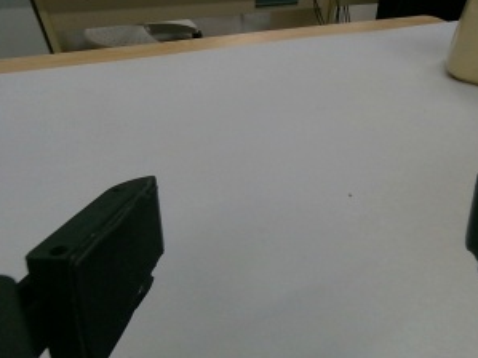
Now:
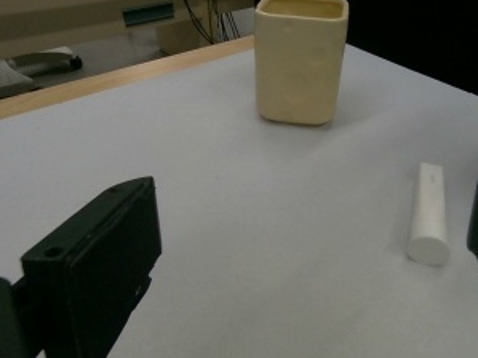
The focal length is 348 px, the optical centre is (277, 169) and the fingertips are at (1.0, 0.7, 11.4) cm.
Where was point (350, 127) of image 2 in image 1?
out of view
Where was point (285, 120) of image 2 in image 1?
[472, 80]
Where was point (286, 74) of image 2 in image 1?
out of view
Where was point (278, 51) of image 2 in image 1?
out of view
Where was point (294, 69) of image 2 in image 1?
out of view
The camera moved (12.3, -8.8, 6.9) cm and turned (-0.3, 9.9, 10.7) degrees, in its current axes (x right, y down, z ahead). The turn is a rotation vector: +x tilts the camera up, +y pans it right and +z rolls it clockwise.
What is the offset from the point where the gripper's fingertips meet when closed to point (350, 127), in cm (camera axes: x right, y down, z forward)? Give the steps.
Match in image 1: out of view, so can't triangulate
Depth by eye ≈ 36.6 cm
Right of the camera = (x − centre x) × depth / focal length = (350 − 277) × 36.6 / 348 = 7.7 cm
Down from the camera = (y − centre y) × depth / focal length = (127 − 169) × 36.6 / 348 = -4.4 cm
Offset = (right, down, depth) − fingertips = (7.7, -4.4, 36.6) − (1.0, 0.7, 11.4) = (6.7, -5.1, 25.2) cm
Between the fingers? no
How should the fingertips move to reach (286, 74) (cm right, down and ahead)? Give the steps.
Match in image 1: out of view, so can't triangulate
Depth by eye ≈ 32.2 cm
Right of the camera = (x − centre x) × depth / focal length = (286 − 277) × 32.2 / 348 = 0.8 cm
Down from the camera = (y − centre y) × depth / focal length = (74 − 169) × 32.2 / 348 = -8.8 cm
Offset = (right, down, depth) − fingertips = (0.8, -8.8, 32.2) − (1.0, 0.7, 11.4) = (-0.2, -9.5, 20.8) cm
Between the fingers? no
